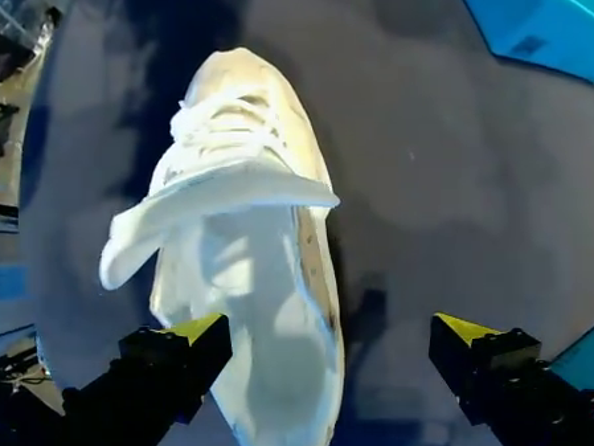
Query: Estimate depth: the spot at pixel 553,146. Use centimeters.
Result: 23 cm
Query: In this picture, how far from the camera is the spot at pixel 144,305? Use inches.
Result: 9 in
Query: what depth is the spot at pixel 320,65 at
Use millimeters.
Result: 234 mm
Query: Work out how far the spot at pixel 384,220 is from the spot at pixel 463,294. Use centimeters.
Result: 11 cm
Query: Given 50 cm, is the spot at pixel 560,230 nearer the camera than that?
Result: Yes
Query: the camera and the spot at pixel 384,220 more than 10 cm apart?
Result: Yes
